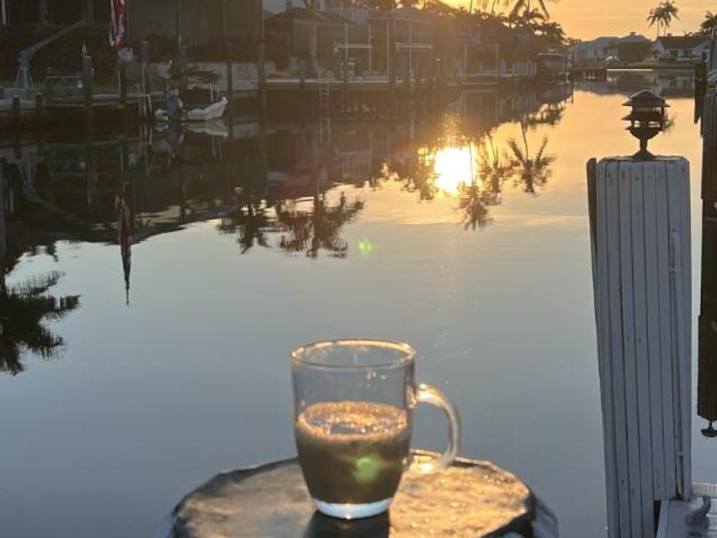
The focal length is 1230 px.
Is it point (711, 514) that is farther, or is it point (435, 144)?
point (435, 144)

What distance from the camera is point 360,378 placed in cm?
196

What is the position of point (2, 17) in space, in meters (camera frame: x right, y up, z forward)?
(-15.68, 11.13, 54.55)

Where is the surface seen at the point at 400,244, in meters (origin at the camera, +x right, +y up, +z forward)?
(0.63, 0.37, 18.34)

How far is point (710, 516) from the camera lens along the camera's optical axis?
5.41 metres

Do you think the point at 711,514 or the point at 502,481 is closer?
the point at 502,481

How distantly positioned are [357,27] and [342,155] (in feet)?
142

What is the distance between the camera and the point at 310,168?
3089 centimetres

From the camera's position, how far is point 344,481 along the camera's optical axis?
6.09 feet

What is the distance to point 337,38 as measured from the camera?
248 ft

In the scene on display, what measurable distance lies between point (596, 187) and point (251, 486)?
324 cm

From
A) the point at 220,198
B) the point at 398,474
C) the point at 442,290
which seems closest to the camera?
the point at 398,474

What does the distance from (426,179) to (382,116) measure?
27223 mm

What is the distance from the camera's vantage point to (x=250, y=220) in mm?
21423

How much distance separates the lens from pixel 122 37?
35338mm

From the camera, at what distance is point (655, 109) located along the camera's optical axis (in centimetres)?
589

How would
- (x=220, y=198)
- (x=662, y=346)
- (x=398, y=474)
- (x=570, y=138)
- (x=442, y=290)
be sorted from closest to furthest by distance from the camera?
(x=398, y=474)
(x=662, y=346)
(x=442, y=290)
(x=220, y=198)
(x=570, y=138)

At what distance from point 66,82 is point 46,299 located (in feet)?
91.8

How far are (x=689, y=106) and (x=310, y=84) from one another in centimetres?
2143

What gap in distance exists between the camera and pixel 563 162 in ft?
106

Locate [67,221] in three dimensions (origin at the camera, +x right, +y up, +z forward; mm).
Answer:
(-4960, 817, 21239)

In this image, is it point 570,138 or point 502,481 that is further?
point 570,138

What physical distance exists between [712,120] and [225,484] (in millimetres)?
13355
